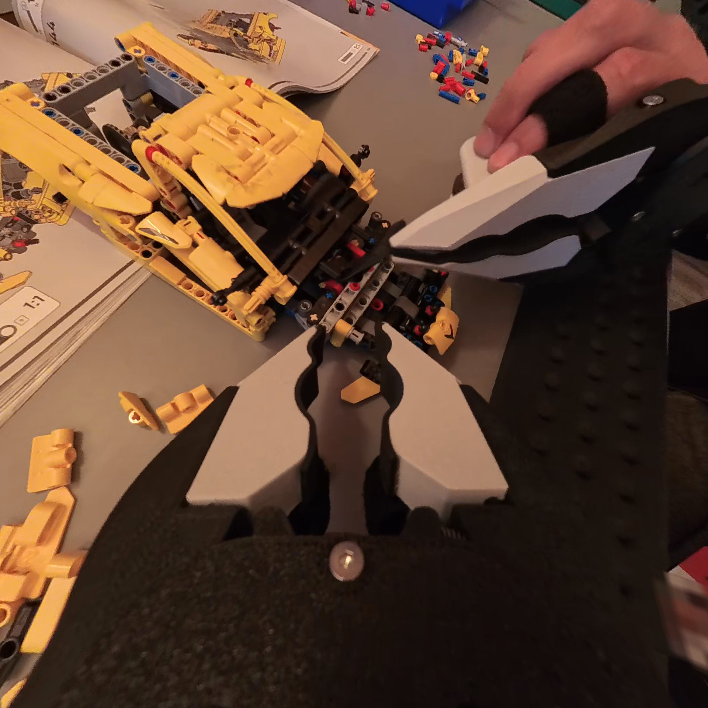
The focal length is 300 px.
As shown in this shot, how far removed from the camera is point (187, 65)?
16.9 cm

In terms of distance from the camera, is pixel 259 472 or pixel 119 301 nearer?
pixel 259 472

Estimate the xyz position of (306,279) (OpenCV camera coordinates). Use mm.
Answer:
(-25, -38, 153)

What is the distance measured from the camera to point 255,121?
0.464 feet

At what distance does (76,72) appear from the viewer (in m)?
0.200

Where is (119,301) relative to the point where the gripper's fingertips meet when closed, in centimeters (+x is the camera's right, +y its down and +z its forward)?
(-13.2, -1.5, 1.5)

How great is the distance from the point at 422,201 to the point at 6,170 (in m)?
0.279

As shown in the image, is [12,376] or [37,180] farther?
[37,180]

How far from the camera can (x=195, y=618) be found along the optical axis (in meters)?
0.043

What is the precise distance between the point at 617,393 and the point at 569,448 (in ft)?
0.182

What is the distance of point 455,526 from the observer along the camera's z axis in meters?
0.063

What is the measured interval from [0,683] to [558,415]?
0.876 ft

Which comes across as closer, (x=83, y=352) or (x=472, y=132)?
(x=83, y=352)

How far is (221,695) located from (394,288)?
17.8 cm

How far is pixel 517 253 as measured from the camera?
0.489ft

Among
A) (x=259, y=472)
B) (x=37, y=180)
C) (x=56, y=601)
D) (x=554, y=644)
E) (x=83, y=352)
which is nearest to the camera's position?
(x=554, y=644)

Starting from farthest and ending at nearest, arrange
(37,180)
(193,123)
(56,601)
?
(37,180) > (193,123) > (56,601)

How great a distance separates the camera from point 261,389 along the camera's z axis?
0.093 m

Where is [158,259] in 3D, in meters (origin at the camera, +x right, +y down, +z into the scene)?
(-0.110, -0.053, 0.167)

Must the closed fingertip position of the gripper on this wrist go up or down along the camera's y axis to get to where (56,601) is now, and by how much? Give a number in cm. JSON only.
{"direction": "down", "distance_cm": 10.7}

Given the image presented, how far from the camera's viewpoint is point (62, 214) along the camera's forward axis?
0.584 feet

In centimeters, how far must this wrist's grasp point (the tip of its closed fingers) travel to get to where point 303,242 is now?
5.1

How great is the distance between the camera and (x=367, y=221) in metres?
0.233

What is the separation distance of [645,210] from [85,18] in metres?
0.370

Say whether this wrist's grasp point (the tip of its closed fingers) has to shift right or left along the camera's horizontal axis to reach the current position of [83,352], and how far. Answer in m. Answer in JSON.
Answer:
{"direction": "left", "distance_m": 0.141}

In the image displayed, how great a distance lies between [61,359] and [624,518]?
299 millimetres

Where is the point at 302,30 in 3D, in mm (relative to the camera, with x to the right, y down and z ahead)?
(-55, -349, 320)
